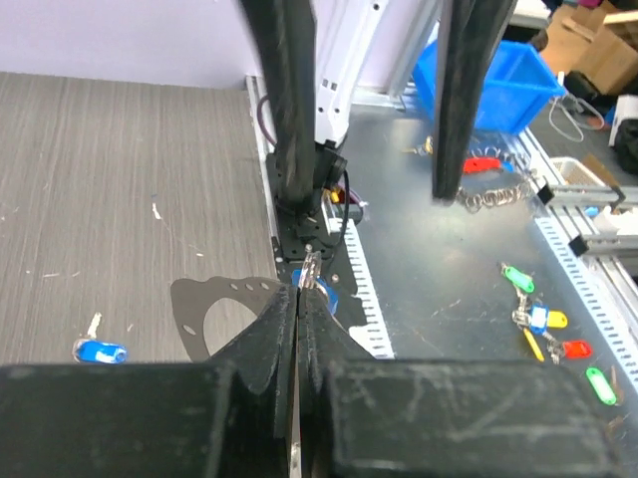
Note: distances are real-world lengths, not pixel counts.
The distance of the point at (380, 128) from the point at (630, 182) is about 2297 millimeters.
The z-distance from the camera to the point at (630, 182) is 2435 millimeters.
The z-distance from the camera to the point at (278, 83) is 107 millimeters.
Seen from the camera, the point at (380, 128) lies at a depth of 803 millimeters.
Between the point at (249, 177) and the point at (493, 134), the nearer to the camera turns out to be the point at (249, 177).
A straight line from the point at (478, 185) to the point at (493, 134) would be 175 millimeters long.
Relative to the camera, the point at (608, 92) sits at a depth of 2923 millimeters.
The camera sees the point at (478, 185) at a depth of 763 millimeters.
